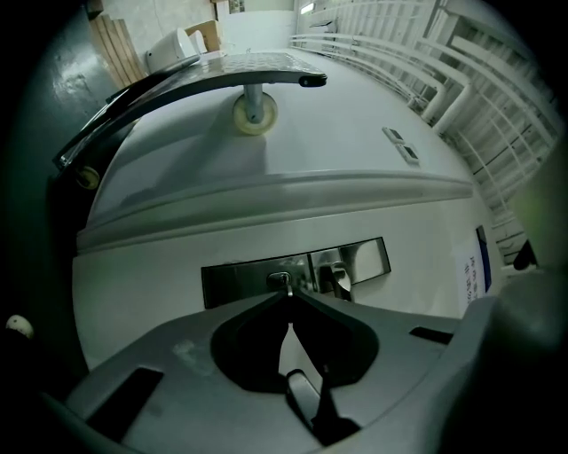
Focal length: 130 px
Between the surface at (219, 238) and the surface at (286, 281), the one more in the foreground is the surface at (286, 281).
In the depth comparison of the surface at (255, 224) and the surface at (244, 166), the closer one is the surface at (255, 224).
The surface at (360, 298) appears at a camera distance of 19.6 cm.
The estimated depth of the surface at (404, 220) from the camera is 24.3 cm.
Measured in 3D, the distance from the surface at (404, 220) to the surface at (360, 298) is 19.9 cm.
